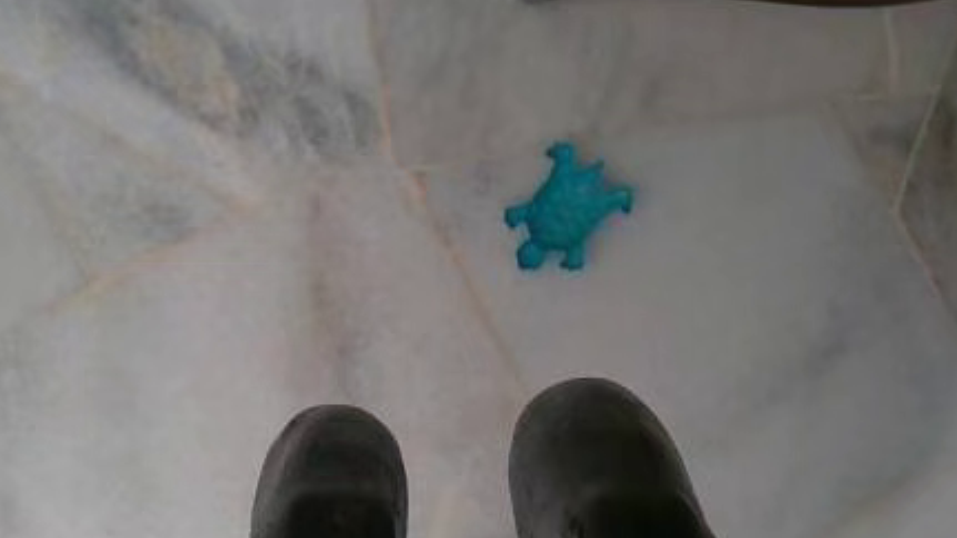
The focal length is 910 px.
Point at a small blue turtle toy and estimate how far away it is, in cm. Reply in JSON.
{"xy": [567, 205], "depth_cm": 65.8}
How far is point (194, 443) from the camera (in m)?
0.683
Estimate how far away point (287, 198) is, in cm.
68.3
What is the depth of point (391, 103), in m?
0.679
